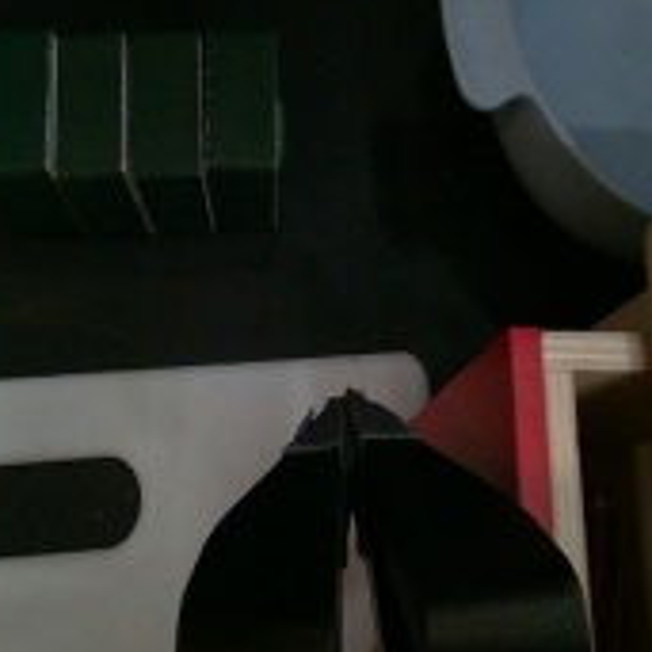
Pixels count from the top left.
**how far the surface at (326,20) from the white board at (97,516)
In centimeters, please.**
Straight line: 16.9 centimeters.

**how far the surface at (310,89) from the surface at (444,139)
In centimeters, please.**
Straight line: 5.5 centimeters.

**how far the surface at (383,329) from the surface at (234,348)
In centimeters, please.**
Straight line: 5.3 centimeters.

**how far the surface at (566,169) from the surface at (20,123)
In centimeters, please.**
Straight line: 16.5 centimeters.

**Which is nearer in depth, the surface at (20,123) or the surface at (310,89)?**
Should be the surface at (20,123).

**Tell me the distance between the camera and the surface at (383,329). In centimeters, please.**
Looks like 21.6 centimeters.

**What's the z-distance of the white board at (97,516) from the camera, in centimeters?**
Depth: 19.1 centimeters.

